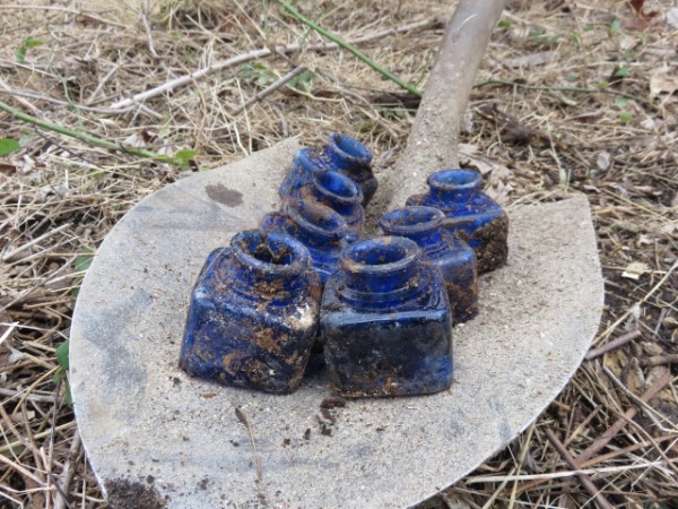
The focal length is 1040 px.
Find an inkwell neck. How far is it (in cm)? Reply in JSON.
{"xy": [267, 265], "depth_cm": 38.9}
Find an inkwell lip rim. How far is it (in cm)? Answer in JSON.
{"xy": [267, 266], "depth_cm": 38.8}
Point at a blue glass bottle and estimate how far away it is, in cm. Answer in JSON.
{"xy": [253, 315], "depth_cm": 38.9}
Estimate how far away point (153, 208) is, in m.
0.480
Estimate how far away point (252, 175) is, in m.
0.547
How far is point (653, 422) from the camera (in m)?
0.475
